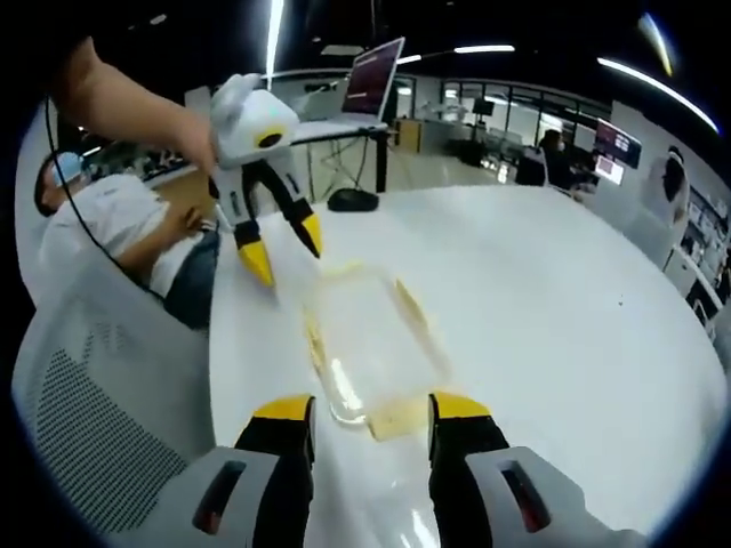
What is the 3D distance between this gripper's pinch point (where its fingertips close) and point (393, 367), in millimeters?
83

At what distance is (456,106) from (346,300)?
5417 mm

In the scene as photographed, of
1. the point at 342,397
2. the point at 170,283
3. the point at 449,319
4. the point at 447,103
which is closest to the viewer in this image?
the point at 342,397

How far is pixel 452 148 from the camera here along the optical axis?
4.08 metres

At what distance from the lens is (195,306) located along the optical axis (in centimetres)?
47.3

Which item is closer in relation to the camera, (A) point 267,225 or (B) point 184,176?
(A) point 267,225

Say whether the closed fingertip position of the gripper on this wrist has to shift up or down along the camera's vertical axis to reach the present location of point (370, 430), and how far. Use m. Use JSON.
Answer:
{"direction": "down", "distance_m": 0.062}

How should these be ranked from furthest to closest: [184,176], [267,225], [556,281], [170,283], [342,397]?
[184,176]
[170,283]
[267,225]
[556,281]
[342,397]

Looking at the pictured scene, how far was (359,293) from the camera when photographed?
0.28 m

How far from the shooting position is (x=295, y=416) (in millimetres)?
83

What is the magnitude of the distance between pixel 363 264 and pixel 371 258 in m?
0.02

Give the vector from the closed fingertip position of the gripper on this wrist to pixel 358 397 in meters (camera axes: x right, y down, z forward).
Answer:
(-0.021, 0.042, 0.057)

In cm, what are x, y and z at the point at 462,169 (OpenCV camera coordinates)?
(158.4, -191.9, 362.5)

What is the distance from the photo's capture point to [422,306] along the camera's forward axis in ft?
0.86

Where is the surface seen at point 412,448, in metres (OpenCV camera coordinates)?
(0.033, 0.128, 0.150)

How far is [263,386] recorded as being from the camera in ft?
0.61

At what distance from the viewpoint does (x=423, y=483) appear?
0.418 ft

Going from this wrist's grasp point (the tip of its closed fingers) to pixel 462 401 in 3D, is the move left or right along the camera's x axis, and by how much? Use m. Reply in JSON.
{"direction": "right", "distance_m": 0.030}

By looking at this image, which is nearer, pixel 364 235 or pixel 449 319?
pixel 449 319

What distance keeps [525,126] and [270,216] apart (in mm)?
5317

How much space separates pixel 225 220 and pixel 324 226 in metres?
0.22

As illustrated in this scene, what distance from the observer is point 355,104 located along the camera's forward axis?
55.8 centimetres

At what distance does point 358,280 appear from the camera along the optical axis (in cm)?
29.5

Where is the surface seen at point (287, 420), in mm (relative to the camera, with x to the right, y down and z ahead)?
(-32, 54, 79)

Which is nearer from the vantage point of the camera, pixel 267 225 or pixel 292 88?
pixel 267 225

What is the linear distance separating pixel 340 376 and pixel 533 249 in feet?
1.30

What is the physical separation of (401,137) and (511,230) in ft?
15.14
